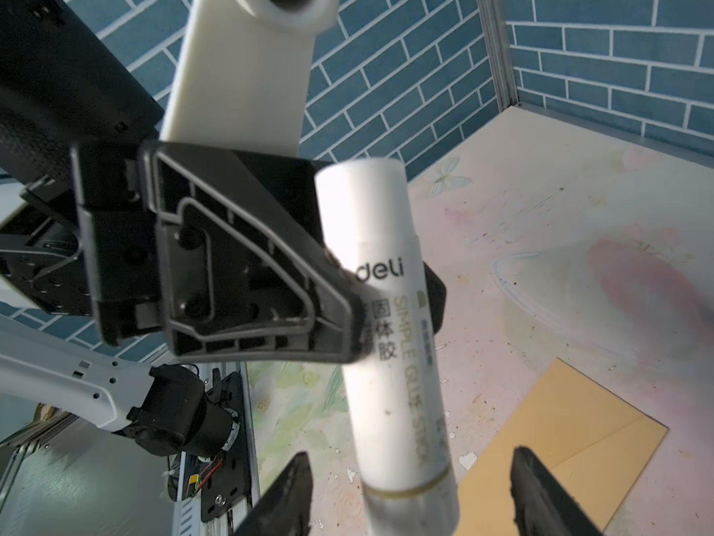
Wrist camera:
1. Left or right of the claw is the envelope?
right
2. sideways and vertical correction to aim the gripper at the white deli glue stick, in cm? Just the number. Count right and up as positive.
[-0.3, 3.1]
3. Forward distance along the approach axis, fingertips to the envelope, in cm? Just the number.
15.6
